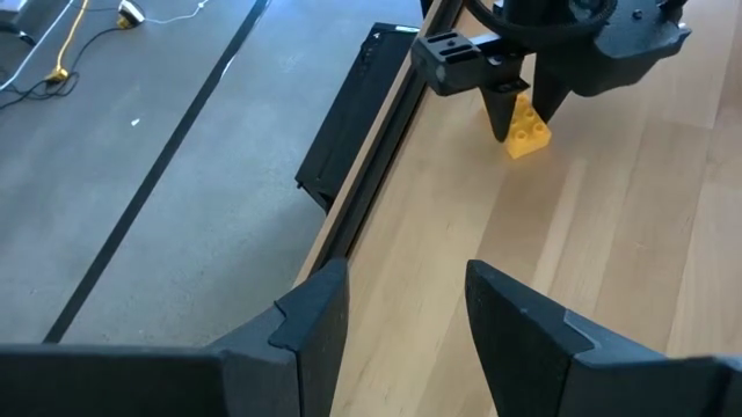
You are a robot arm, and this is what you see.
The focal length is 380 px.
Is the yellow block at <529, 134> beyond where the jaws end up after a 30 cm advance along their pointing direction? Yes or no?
No
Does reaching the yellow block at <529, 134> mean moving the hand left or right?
right
